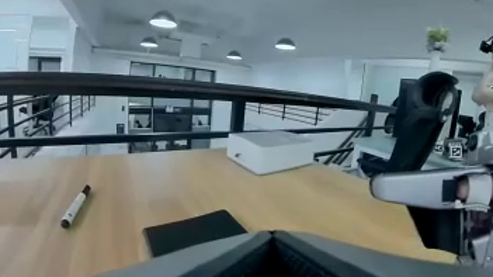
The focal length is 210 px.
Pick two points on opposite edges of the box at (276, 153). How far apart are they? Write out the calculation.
Actual size ≈ 30.0 cm
Endpoints: (228, 153), (313, 153)
Size in the image = 313 − 228 = 85 px
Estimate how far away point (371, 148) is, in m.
1.357
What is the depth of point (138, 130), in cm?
648.7
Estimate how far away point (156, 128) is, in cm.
702.0
